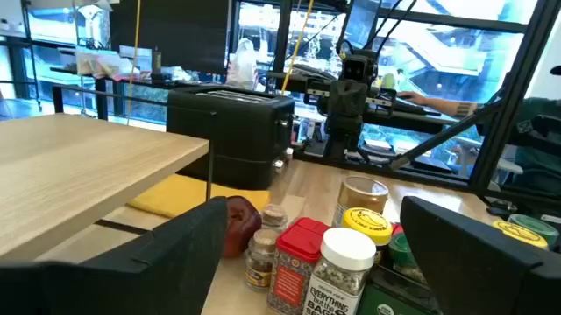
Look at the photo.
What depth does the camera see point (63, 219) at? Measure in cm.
~16.2 centimeters
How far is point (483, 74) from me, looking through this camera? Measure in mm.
~1608 millimeters
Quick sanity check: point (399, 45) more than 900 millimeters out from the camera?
yes
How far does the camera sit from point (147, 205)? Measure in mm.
~435 millimeters
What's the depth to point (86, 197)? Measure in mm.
~187 millimeters
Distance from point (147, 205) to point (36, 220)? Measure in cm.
~28.9 centimeters
